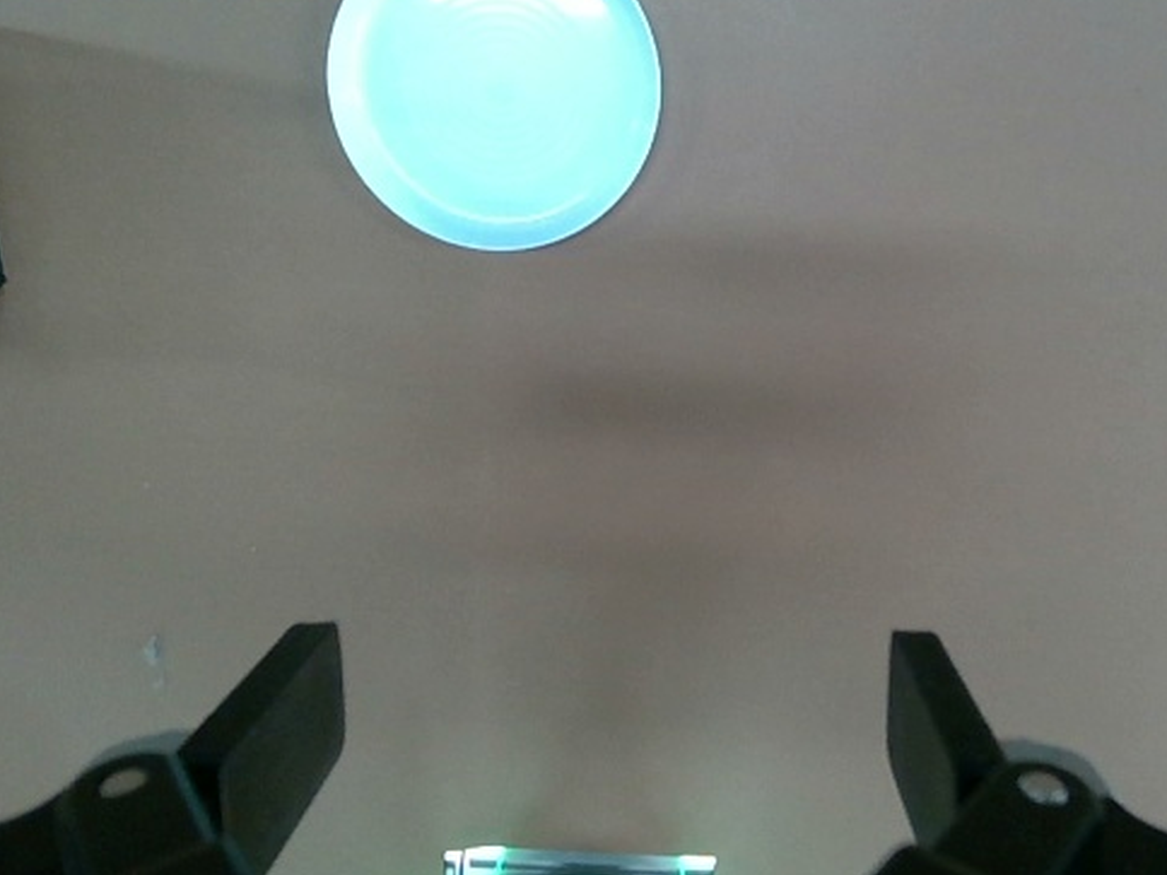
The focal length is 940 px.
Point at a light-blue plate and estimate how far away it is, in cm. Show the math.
Position in the image: (490, 56)
Endpoints: (329, 80), (659, 80)
Size in the image = 659 - 329 = 330 px
Actual size ~ 18.6 cm
Depth = focal length * actual size / size in the image = 940 * 18.6 / 330 = 53.0 cm
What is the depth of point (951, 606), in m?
0.631
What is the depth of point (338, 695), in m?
0.155
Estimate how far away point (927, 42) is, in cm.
53.7
